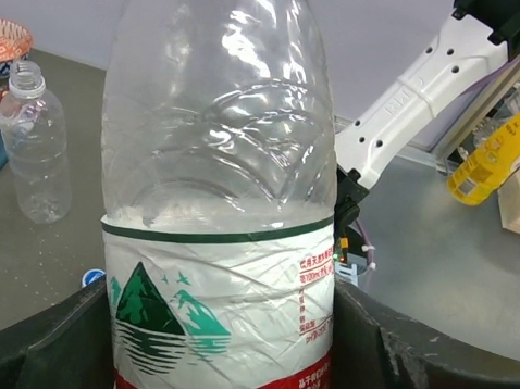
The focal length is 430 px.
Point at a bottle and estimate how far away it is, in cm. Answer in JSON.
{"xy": [31, 112], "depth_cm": 40.8}
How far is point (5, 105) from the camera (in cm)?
40.7
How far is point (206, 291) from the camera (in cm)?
9.5
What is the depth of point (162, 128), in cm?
9.8
